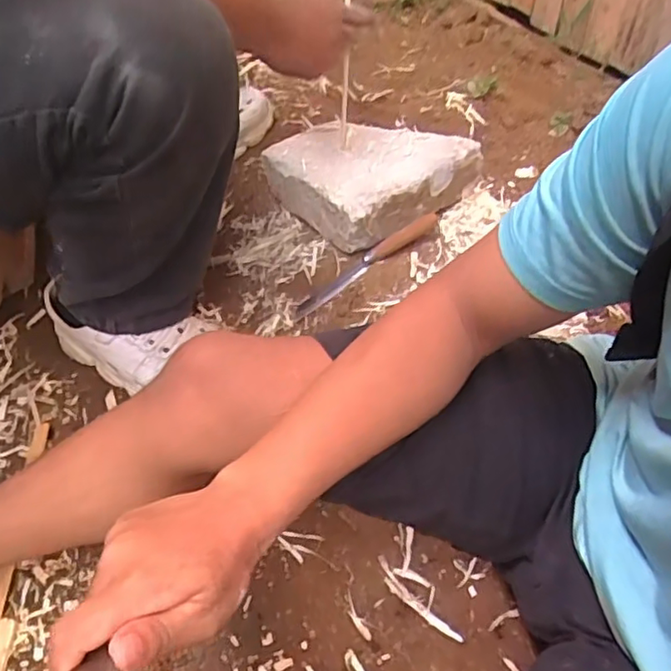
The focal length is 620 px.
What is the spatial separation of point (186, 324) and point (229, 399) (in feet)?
0.968

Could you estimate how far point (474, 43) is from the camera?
5.014ft

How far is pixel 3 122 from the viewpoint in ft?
1.511

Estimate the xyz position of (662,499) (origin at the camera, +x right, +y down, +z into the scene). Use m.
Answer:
(0.199, 0.100, 0.381)

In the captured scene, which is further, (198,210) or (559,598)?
(198,210)

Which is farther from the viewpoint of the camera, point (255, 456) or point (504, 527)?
point (504, 527)

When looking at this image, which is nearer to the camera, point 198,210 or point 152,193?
point 152,193

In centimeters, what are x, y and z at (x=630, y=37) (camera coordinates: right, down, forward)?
(63.7, -64.4, 134.9)

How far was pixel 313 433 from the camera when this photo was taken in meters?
0.405

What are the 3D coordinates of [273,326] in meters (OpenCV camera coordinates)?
(-0.076, -0.011, 0.764)

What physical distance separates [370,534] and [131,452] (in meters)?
0.259

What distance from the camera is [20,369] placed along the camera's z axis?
819mm

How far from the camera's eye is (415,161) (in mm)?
811

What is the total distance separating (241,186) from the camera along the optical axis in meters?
0.964

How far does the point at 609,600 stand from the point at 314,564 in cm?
29.6

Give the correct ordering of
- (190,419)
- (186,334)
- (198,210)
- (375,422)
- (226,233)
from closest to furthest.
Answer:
(375,422), (190,419), (198,210), (186,334), (226,233)

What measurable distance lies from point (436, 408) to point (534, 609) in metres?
0.187

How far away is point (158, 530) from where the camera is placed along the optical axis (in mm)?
359

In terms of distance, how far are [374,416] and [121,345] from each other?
425 millimetres

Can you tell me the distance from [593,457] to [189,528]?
0.968ft

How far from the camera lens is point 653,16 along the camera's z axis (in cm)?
128.5

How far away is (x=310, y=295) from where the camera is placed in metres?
0.772

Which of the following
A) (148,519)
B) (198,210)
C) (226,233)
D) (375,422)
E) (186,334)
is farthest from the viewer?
(226,233)
